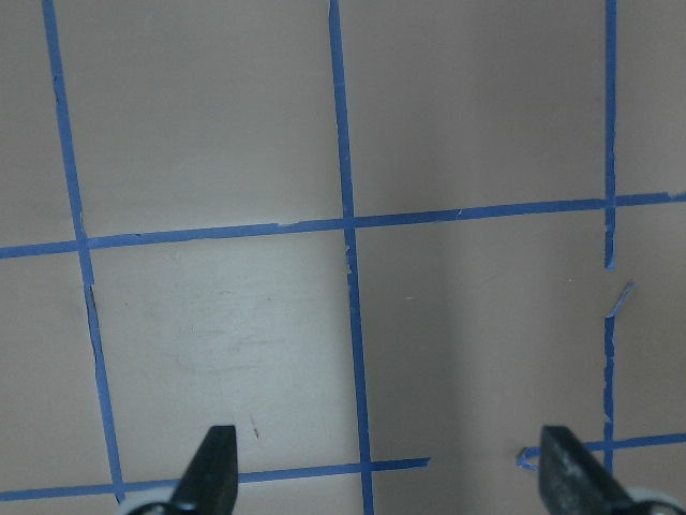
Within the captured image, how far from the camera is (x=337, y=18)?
0.43 m

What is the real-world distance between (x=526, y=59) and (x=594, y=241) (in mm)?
177

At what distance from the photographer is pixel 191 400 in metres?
0.47

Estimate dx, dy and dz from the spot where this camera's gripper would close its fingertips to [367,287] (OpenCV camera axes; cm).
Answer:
(0.7, -3.2, 30.3)

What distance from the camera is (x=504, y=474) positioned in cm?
49.5

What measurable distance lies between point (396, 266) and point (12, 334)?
0.36 meters

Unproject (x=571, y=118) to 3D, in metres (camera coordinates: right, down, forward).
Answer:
(0.203, -0.126, 0.446)

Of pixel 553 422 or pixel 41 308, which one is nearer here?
pixel 41 308

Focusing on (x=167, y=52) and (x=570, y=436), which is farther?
(x=167, y=52)

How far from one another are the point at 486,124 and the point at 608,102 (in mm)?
111

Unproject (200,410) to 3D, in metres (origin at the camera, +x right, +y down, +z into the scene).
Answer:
(-0.139, 0.144, 0.476)

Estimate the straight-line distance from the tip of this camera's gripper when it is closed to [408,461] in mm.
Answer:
363

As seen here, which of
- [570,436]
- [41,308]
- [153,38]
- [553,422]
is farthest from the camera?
[553,422]

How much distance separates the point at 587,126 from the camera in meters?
0.45

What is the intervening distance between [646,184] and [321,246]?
12.01 inches

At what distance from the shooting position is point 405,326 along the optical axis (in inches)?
18.50

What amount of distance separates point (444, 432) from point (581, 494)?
388 mm

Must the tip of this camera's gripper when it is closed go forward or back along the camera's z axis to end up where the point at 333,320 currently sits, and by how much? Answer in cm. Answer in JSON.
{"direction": "forward", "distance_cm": 30.6}

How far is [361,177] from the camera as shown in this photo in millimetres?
448

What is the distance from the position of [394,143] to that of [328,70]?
0.281ft

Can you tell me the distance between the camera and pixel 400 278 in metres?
0.46

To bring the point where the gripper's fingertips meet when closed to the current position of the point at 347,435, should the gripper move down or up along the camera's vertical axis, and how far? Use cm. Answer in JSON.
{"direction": "down", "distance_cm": 11.3}

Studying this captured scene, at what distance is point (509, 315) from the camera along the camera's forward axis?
0.47m

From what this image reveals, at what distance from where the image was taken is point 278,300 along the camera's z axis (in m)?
0.46

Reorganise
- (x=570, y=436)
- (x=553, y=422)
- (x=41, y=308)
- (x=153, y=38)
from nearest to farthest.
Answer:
1. (x=570, y=436)
2. (x=153, y=38)
3. (x=41, y=308)
4. (x=553, y=422)

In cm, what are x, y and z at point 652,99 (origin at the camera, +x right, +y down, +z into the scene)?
(27.5, -14.4, 44.5)

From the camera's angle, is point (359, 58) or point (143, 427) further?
point (143, 427)
